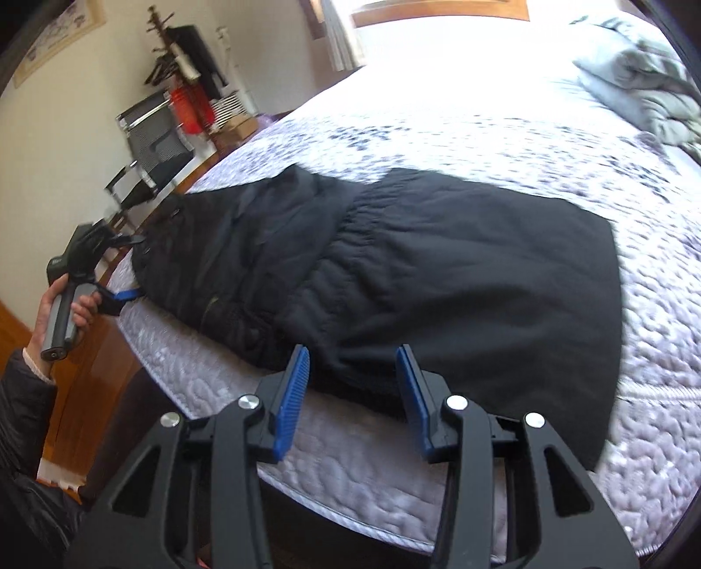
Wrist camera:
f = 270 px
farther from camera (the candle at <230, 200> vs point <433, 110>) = no candle in this image
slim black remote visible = no
